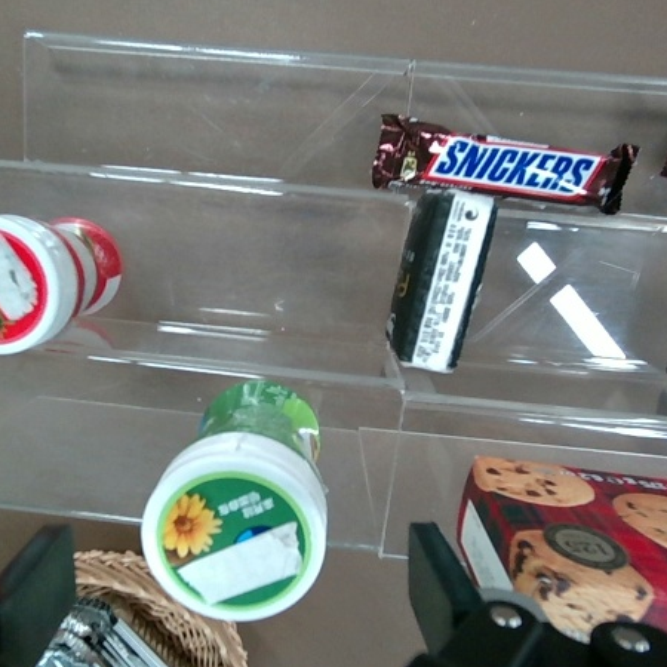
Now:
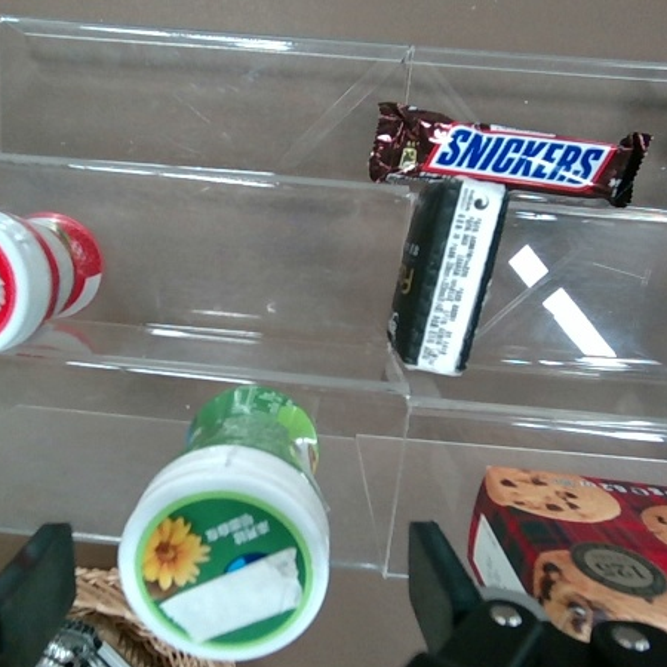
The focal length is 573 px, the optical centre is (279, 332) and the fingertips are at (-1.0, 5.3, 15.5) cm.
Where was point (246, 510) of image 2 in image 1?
[253, 488]
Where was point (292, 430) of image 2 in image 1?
[296, 420]
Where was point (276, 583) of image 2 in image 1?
[279, 552]
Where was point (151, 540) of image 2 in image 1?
[171, 513]
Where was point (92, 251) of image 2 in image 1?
[113, 254]
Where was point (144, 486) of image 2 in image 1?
[162, 469]
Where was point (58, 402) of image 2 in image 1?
[82, 393]
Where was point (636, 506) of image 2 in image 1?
[609, 493]
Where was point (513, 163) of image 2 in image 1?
[508, 172]
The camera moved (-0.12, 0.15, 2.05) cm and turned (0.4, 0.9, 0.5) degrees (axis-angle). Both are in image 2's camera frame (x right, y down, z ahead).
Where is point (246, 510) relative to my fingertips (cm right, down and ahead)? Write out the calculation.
Match in image 1: (253, 488)
Lens distortion: small
Corrected for the turn = (253, 488) rotated by (-0.4, -0.9, -0.5) degrees = (245, 493)
Disparity in y = 493 - 510 = -17 px
Pixels from centre = 493 - 332 = 161 px
Depth = (focal length * move down - pixels from centre * move ahead) / disparity = (573 * 0.15 - 161 * 2.05) / (-17) = (85.95 - 330.05) / (-17) = -244.1 / (-17) = 14.4 cm
Right of the camera = (x - centre x) * depth / focal length = (246 - 279) * 14.4 / 573 = -0.8 cm
Down from the camera = (y - centre y) * depth / focal length = (510 - 332) * 14.4 / 573 = 4.5 cm
Offset = (right, down, depth) - fingertips = (-0.8, 4.5, 14.4) - (-1.0, 5.3, 15.5) = (0.2, -0.8, -1.1) cm
Between the fingers? yes
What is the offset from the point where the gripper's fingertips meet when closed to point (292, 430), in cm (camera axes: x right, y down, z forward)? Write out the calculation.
Match in image 1: (296, 420)
Lens distortion: small
Corrected for the turn = (296, 420) rotated by (-0.4, -0.9, -0.5) degrees = (288, 424)
Disparity in y = 424 - 430 = -6 px, too small to triangulate
Depth ~ 20.2 cm
Right of the camera = (x - centre x) * depth / focal length = (292 - 279) * 20.2 / 573 = 0.5 cm
Down from the camera = (y - centre y) * depth / focal length = (430 - 332) * 20.2 / 573 = 3.5 cm
Offset = (right, down, depth) - fingertips = (0.5, 3.5, 20.2) - (-1.0, 5.3, 15.5) = (1.5, -1.8, 4.7) cm
Between the fingers? no
